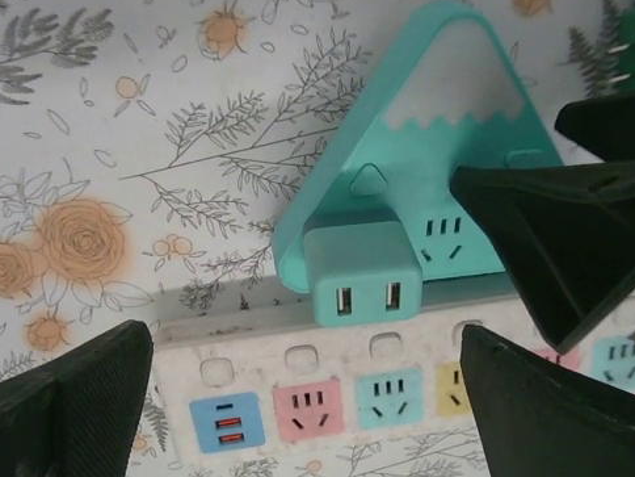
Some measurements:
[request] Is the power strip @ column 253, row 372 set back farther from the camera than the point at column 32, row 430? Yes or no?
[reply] Yes
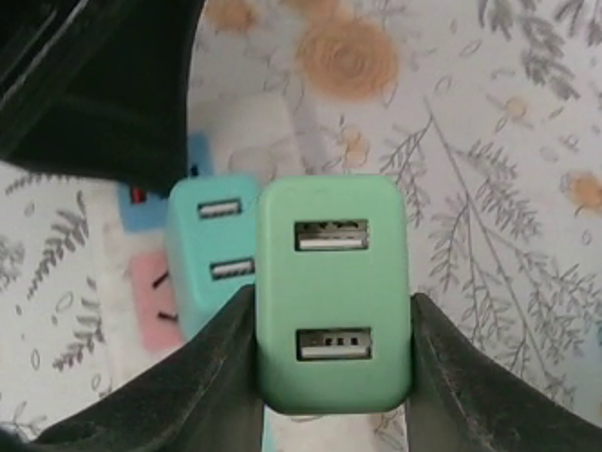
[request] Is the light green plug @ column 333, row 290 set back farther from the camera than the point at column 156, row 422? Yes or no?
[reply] Yes
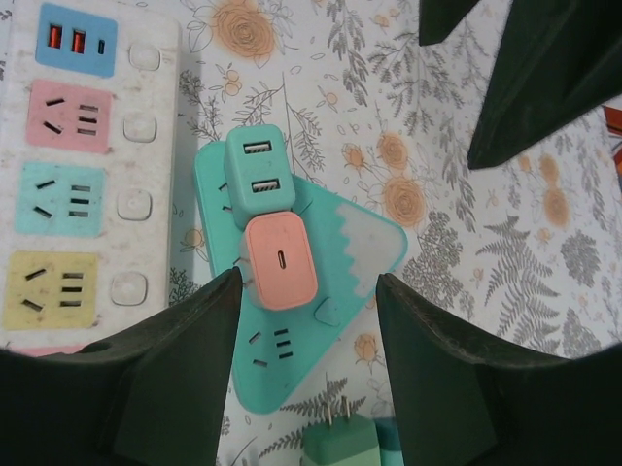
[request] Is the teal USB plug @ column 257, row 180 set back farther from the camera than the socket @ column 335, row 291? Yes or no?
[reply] No
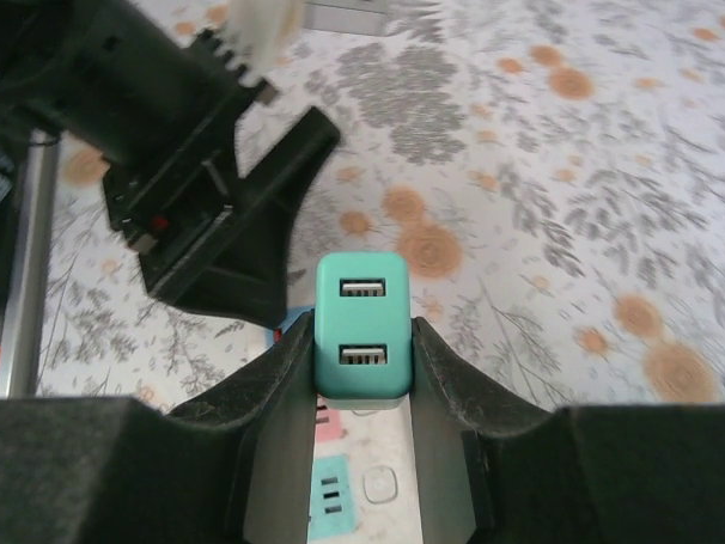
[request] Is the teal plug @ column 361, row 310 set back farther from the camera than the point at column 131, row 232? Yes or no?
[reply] No
